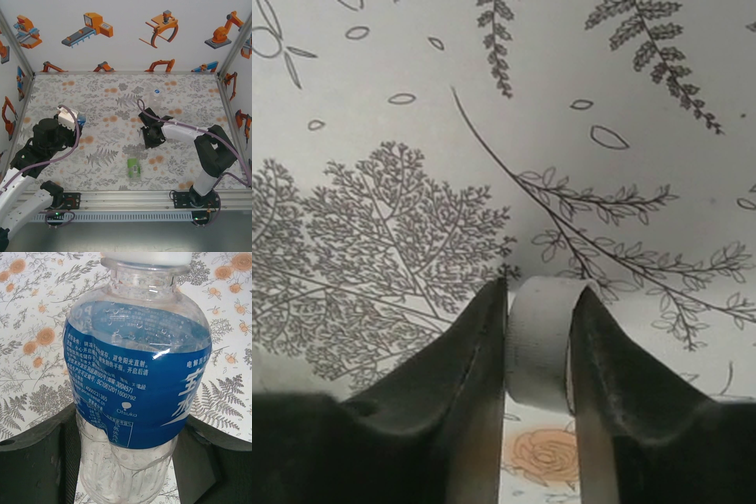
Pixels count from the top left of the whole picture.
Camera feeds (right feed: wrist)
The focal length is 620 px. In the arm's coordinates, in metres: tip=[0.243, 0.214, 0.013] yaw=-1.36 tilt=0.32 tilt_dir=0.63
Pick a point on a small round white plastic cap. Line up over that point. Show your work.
Small round white plastic cap: at (544, 347)
Where the gripper would land: (539, 297)
Error right in the picture ≈ 0.003 m
Error up in the picture ≈ 0.000 m
Picture right, in the arm's axes = (cos(yaw), sin(yaw)) = (cos(-1.36), sin(-1.36)) = (0.209, -0.978)
Picture up, in the arm's axes = (-sin(yaw), cos(yaw)) = (0.978, 0.209)
Move = error right × picture right + error up × picture up = 0.003 × (0.209, -0.978) + 0.000 × (0.978, 0.209) = (0.001, -0.003) m
New position = tip + move = (0.243, 0.214) + (0.001, -0.003) = (0.244, 0.211) m
Distance to move = √(0.001² + (-0.003)²) = 0.003 m
Lined up to begin with (within 0.02 m)? 0.003 < 0.02, so yes
